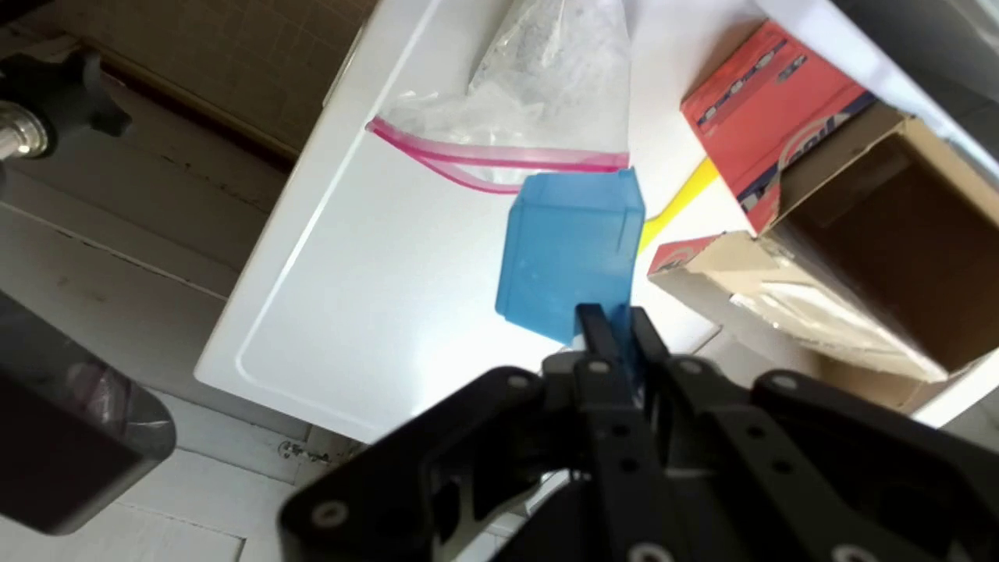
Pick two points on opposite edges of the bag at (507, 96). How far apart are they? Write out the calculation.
Actual span: about 20.6 cm
Opposite edges: (399, 96), (628, 96)
Apparent span = 628 - 399 = 229 px
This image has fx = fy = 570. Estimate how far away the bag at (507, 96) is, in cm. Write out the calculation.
Depth = focal length * actual span / apparent span = 570 * 20.6 / 229 = 51.3 cm
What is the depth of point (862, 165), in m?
0.557
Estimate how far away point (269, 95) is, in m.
1.426
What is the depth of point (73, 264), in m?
0.984
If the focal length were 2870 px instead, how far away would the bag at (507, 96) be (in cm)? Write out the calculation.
Depth = focal length * actual span / apparent span = 2870 * 20.6 / 229 = 258.2 cm
